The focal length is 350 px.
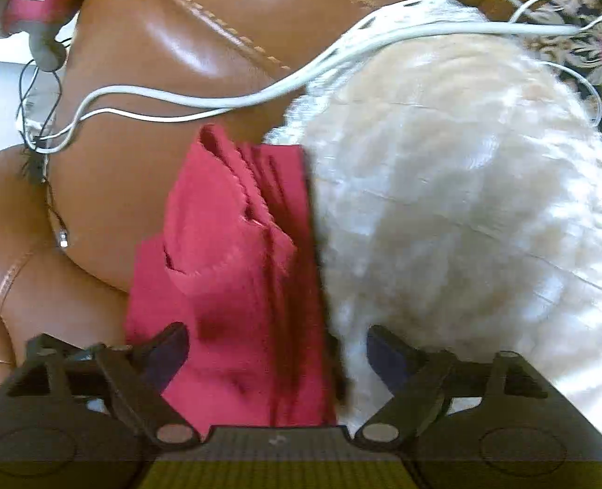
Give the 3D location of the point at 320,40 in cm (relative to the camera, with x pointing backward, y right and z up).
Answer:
(-18.4, 1.3, 12.2)

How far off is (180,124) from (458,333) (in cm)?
23.4

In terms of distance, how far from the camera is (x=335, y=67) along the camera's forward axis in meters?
0.17

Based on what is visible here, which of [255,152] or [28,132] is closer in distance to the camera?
[255,152]

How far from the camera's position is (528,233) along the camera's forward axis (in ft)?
0.34

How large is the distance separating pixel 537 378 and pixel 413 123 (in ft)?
0.36

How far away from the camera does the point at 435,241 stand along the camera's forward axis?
12.9cm

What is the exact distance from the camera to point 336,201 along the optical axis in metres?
0.17

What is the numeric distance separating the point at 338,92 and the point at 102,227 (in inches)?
13.86

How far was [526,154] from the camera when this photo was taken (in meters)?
0.11

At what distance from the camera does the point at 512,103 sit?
11.4cm

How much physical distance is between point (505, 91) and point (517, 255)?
6.9 centimetres

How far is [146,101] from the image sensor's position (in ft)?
0.80

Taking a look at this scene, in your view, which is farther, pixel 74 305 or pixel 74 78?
pixel 74 305

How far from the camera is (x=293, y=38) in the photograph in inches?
7.27

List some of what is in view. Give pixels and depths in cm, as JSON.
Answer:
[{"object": "thin black lead", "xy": [61, 223], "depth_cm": 46.4}, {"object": "white cushion", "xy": [463, 221], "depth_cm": 12.1}]

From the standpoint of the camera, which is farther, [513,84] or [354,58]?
[354,58]

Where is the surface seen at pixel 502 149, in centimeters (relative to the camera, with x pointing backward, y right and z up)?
(-11.3, 7.7, 3.7)
